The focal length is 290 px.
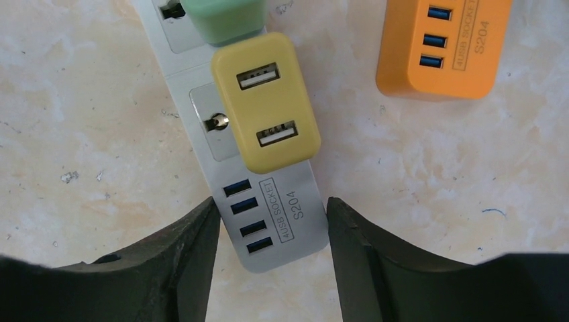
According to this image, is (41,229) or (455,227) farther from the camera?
(455,227)

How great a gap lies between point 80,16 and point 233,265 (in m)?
0.154

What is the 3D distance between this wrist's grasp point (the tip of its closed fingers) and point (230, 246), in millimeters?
47

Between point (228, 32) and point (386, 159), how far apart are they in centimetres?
11.6

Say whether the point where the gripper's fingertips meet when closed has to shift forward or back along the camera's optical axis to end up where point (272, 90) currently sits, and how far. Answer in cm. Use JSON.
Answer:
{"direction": "back", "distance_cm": 4.8}

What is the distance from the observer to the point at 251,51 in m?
0.098

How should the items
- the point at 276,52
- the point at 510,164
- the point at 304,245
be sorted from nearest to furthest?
the point at 276,52 < the point at 304,245 < the point at 510,164

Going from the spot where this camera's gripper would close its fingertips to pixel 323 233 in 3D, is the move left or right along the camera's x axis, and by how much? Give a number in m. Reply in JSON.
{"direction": "right", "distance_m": 0.023}

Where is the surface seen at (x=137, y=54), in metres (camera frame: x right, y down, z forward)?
(-0.075, -0.055, 0.147)

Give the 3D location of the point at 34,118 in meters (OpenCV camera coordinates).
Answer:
(-0.127, -0.023, 0.146)

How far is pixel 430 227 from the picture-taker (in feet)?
0.619

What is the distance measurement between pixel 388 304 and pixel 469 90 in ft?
0.398

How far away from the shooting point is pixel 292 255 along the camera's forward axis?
144 mm

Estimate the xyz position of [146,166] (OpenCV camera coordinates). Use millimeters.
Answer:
(-75, 2, 157)

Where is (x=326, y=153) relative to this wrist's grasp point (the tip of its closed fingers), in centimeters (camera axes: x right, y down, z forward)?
(2.8, -2.6, 2.1)

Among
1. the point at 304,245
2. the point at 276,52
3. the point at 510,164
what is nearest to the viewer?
the point at 276,52

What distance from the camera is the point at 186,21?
120 millimetres

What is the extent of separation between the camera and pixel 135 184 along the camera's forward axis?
0.158 meters

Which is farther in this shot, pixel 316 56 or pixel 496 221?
pixel 496 221

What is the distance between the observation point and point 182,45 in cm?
12.1

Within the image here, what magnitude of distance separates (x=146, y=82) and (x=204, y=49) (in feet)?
0.155

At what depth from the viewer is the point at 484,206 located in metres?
0.191

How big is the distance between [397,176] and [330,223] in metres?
0.066

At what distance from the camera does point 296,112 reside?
0.102m

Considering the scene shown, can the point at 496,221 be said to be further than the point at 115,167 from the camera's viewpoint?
Yes

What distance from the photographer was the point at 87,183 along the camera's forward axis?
0.508 ft

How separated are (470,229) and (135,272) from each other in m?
0.207
